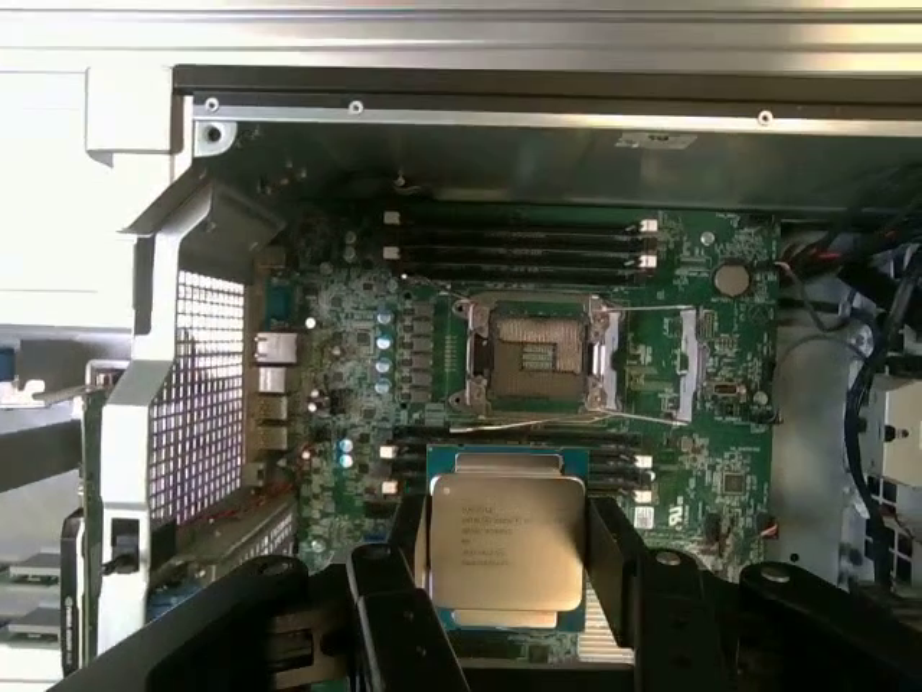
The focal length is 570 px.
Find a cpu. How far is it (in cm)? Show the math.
Location: (507, 544)
Edge pixels: (500, 627), (504, 449)
Span in pixels = √((504 - 500)² + (627 - 449)²) = 178 px
Physical span ≈ 4.2 cm
Distance = focal length · physical span / span in pixels = 570 · 4.2 / 178 = 13.4 cm
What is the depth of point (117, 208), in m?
0.201
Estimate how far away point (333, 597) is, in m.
0.096
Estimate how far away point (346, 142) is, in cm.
22.5
